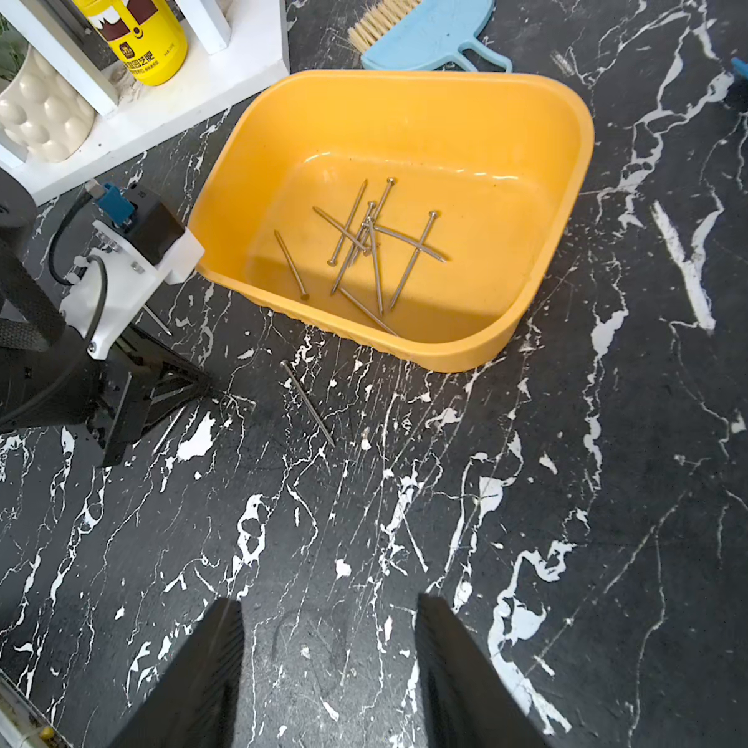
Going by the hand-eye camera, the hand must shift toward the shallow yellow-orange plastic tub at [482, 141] up.
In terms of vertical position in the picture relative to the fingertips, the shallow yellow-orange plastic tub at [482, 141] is further up.
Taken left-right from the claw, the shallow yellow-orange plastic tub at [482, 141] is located 100 mm right.
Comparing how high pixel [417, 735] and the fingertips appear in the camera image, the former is lower.
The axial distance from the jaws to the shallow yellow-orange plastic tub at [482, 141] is 254 mm.
